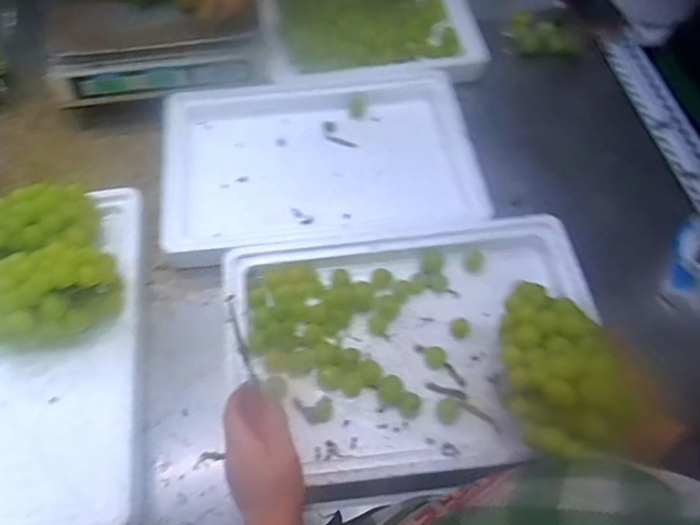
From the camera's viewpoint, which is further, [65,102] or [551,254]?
[65,102]

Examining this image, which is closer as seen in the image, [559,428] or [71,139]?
[559,428]

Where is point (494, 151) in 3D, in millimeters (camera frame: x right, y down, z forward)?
(232, -179, 838)

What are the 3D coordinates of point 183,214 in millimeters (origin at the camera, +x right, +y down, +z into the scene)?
(-230, -65, 688)

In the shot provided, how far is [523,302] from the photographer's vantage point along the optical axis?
53.3 centimetres

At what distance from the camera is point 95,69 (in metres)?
0.743

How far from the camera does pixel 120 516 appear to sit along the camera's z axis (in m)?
0.495

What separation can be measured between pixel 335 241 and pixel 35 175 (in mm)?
489

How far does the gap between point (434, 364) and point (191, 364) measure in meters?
0.294

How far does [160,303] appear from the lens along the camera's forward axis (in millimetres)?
651

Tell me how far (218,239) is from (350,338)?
223 millimetres

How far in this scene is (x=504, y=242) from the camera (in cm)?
66.1

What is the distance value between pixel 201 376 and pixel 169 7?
0.634 meters

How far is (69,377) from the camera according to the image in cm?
57.6

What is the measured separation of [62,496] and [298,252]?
378 mm

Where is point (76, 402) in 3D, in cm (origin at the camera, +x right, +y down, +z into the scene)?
(-31.1, 16.0, 56.0)

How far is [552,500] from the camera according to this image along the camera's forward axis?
1.014 ft

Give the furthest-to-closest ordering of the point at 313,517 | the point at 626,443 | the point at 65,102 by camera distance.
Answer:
the point at 65,102 → the point at 313,517 → the point at 626,443

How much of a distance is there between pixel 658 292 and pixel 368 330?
0.381m

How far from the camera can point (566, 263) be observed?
0.652 m

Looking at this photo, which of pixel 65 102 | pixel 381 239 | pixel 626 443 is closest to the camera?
pixel 626 443

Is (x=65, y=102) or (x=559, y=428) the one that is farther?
(x=65, y=102)

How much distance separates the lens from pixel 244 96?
0.801 meters
